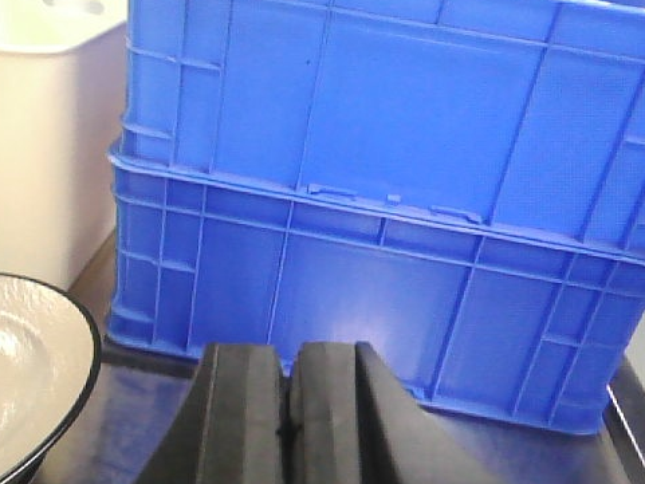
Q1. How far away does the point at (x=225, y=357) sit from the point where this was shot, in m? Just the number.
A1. 0.106

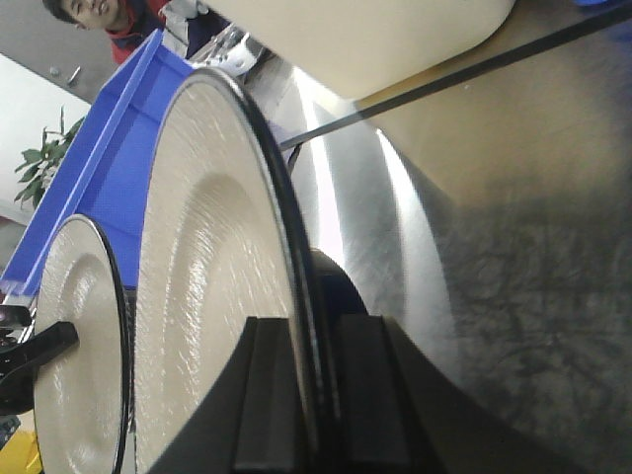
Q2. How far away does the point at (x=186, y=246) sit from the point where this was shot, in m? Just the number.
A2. 0.232

